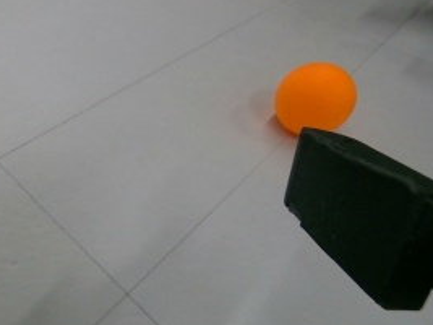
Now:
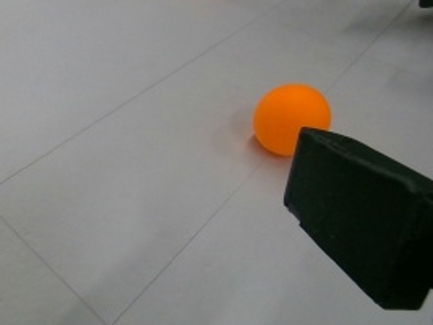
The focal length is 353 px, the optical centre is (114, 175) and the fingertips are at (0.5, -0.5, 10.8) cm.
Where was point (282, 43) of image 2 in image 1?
[302, 29]
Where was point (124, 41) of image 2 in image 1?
[139, 20]
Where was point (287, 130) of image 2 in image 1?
[311, 110]
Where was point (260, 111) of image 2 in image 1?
[283, 90]
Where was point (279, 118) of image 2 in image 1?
[303, 97]
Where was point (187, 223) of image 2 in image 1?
[206, 196]
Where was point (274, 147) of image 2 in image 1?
[296, 127]
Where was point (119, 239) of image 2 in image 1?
[136, 209]
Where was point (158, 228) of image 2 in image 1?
[176, 200]
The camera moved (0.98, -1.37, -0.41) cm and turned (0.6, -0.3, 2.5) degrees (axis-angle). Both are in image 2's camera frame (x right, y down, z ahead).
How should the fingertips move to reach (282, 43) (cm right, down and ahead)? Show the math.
Match in image 1: (302, 29)
Lens distortion: small
Corrected for the turn = (302, 29) rotated by (-0.6, 0.3, -2.5) degrees = (297, 25)
Parallax in y = 25 - 43 = -18 px
Pixels from centre = 25 - 175 = -150 px
Depth = (focal length * move down - pixels from centre * move ahead) / parallax = (353 * (-1.37) - (-150) * (-0.41)) / (-18) = (-483.61 - 61.5) / (-18) = -545.11 / (-18) = 30.3 cm
Right of the camera: about 14.6 cm
Down from the camera: about -11.5 cm
From the fingertips = (right, down, depth) - fingertips = (14.6, -11.5, 30.3) - (0.5, -0.5, 10.8) = (14.1, -11.0, 19.5) cm
Between the fingers? no
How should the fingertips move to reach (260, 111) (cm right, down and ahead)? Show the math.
Match in image 1: (283, 90)
Lens distortion: small
Corrected for the turn = (283, 90) rotated by (-0.6, 0.3, -2.5) degrees = (281, 86)
Parallax in y = 86 - 111 = -25 px
Pixels from centre = 86 - 175 = -89 px
Depth = (focal length * move down - pixels from centre * move ahead) / parallax = (353 * (-1.37) - (-89) * (-0.41)) / (-25) = (-483.61 - 36.49) / (-25) = -520.1 / (-25) = 20.8 cm
Right of the camera = (x - centre x) * depth / focal length = (260 - 114) * 20.8 / 353 = 8.6 cm
Down from the camera = (y - centre y) * depth / focal length = (111 - 175) * 20.8 / 353 = -3.8 cm
From the fingertips = (right, down, depth) - fingertips = (8.6, -3.8, 20.8) - (0.5, -0.5, 10.8) = (8.1, -3.3, 10.0) cm
Between the fingers? no
